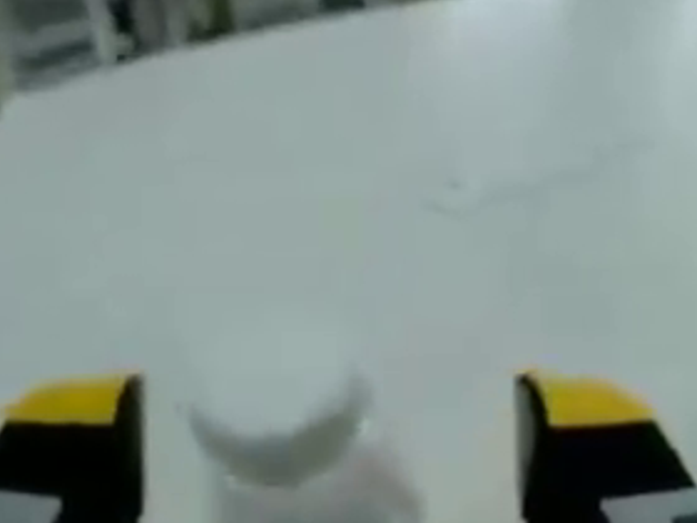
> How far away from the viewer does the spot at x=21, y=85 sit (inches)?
Approx. 72.9 inches.
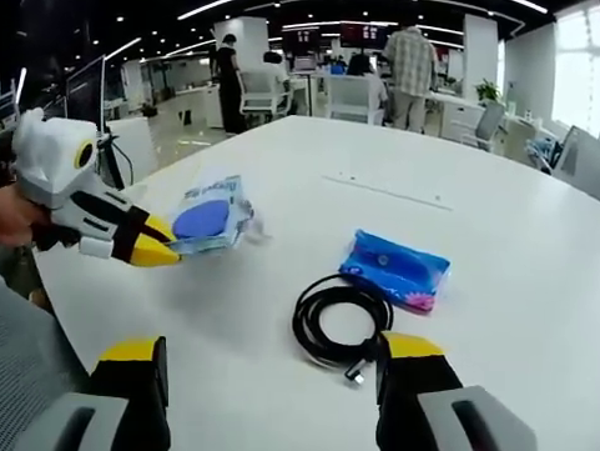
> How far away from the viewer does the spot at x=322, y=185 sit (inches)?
Approx. 21.6 inches.
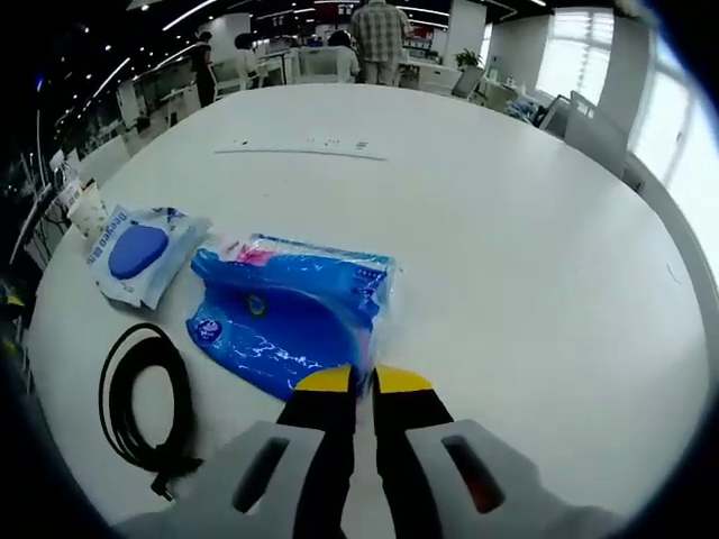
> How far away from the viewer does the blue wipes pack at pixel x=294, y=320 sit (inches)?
Approx. 4.9 inches.
